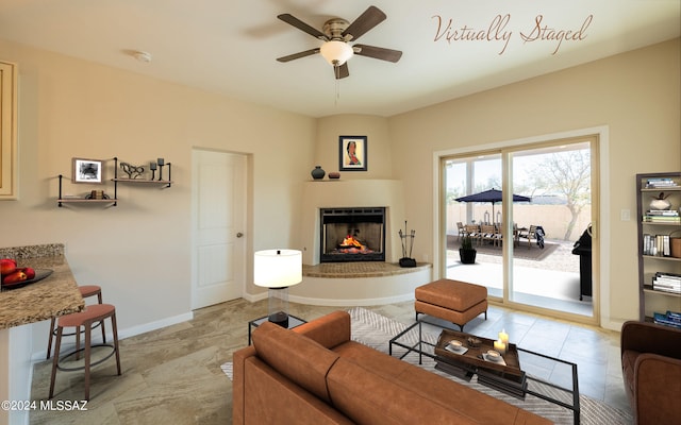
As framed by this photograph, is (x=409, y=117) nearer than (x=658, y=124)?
No

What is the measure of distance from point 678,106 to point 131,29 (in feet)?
16.5

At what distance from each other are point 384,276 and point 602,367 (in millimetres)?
2366

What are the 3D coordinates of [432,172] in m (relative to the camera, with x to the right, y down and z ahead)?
(1.42, -0.62, 4.59)

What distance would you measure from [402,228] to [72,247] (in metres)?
4.18

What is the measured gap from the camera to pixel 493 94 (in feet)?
13.0

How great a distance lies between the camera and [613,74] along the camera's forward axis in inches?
123

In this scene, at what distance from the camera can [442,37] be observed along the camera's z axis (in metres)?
2.67

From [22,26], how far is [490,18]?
3.86m

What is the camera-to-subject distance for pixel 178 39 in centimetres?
269

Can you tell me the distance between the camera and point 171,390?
2.27 m

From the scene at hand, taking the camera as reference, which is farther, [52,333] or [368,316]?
[368,316]

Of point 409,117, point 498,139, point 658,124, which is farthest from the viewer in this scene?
point 409,117

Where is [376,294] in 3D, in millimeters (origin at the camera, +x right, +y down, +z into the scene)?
(502, 1161, 4172)

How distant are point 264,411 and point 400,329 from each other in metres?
2.19

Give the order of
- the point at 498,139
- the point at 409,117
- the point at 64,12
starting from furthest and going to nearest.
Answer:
the point at 409,117 → the point at 498,139 → the point at 64,12

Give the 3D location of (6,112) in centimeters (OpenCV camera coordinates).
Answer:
(-257, -78, 229)

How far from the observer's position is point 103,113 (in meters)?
3.11

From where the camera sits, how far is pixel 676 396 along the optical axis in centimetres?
142

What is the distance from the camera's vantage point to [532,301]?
3.91 m

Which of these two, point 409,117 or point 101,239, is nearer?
point 101,239

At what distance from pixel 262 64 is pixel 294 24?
3.97 ft

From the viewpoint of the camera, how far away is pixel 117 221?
126 inches
